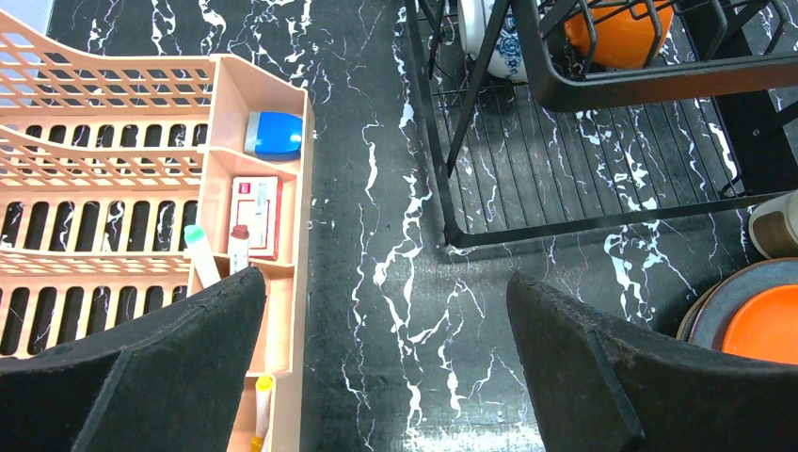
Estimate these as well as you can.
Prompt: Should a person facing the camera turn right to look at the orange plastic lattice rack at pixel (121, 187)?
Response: Yes.

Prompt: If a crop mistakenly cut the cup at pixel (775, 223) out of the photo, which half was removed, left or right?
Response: Right.

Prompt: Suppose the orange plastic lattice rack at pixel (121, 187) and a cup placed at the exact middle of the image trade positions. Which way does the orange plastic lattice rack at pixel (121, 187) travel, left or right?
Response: Right.

